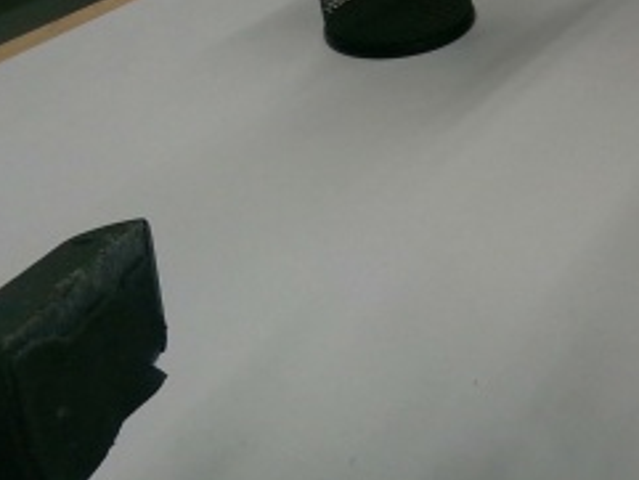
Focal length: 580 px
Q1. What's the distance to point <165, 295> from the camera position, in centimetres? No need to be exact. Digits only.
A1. 20

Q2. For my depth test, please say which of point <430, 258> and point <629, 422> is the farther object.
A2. point <430, 258>

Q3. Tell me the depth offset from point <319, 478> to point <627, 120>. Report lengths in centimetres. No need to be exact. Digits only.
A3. 8

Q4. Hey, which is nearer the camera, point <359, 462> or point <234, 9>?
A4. point <359, 462>

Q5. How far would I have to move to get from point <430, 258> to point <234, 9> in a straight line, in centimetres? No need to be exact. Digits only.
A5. 28

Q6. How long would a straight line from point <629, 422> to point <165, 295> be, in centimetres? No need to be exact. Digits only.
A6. 15

